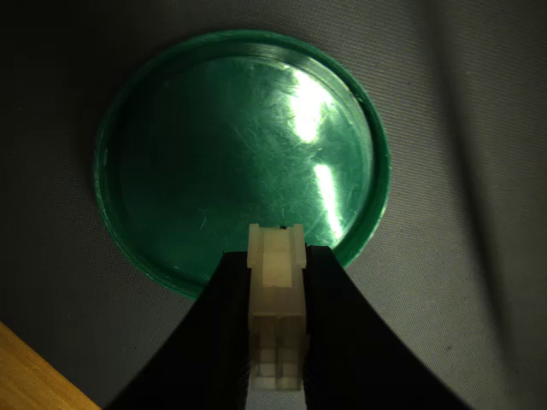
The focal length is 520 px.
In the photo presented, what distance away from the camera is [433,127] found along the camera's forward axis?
16.8 centimetres

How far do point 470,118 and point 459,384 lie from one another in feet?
0.385

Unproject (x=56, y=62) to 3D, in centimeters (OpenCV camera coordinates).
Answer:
(-6.1, -4.0, 14.7)

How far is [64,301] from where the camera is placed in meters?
0.182

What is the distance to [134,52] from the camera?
148 millimetres

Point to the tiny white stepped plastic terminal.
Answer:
[275, 317]

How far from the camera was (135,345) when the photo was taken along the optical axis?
19.3 centimetres

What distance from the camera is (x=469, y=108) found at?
0.544 feet

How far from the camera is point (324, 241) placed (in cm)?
17.9

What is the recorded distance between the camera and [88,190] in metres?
0.165

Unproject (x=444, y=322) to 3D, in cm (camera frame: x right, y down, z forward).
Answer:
(6.7, 4.6, 20.3)

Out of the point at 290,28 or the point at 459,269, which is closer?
the point at 290,28

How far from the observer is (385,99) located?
6.39 inches

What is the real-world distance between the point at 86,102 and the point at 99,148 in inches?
0.56

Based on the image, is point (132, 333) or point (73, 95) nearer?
point (73, 95)

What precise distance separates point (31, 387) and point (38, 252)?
0.197ft

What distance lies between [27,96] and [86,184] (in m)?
0.031

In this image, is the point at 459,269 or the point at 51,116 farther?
the point at 459,269
